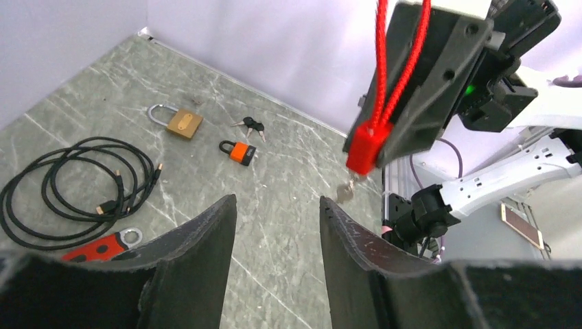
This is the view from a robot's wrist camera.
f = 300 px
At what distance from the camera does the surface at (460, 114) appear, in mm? about 329 mm
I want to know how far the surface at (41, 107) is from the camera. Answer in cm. about 51.0 cm
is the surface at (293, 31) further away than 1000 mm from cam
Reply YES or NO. NO
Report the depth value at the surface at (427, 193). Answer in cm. about 58.2 cm
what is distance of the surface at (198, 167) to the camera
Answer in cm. about 56.6 cm
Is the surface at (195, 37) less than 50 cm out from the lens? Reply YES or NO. NO
